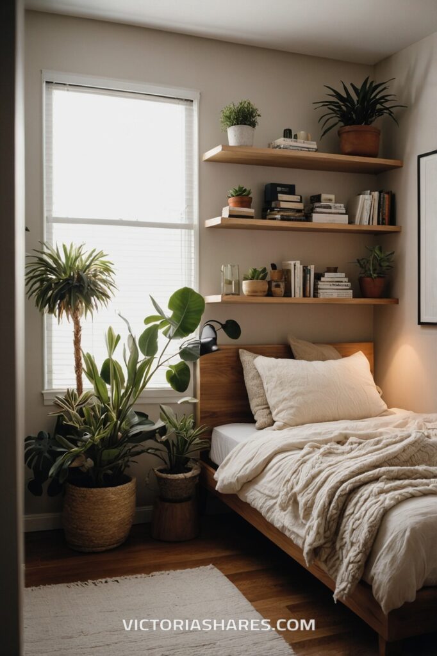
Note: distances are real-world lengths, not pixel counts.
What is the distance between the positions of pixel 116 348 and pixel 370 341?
184 centimetres

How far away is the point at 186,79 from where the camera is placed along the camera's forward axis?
3.83 m

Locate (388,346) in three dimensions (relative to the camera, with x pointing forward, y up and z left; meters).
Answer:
(4.21, -0.13, -1.18)

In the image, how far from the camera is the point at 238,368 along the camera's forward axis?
3.85 m

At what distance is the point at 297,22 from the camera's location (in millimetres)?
3631

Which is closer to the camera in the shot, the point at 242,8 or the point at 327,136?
the point at 242,8

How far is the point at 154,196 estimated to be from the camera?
12.4 ft

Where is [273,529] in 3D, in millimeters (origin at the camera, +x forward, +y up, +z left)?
(2785, -922, -253)

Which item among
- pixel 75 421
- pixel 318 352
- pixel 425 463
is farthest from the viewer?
pixel 318 352

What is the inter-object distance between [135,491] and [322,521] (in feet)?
5.03

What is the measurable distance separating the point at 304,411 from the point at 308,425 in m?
0.11

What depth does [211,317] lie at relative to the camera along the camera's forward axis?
3910 millimetres

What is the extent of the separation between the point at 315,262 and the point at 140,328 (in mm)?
1308

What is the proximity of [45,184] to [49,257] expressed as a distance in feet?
1.63

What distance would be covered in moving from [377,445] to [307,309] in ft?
5.66

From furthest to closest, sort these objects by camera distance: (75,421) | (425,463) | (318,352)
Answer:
(318,352)
(75,421)
(425,463)

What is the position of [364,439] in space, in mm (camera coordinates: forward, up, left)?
(2832, -517, -678)

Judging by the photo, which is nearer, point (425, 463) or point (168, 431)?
point (425, 463)

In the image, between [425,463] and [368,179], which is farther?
[368,179]

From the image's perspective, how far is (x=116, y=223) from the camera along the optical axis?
370cm

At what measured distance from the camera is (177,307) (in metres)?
3.41

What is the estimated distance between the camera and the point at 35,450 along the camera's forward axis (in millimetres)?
3254

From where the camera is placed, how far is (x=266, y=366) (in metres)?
3.65
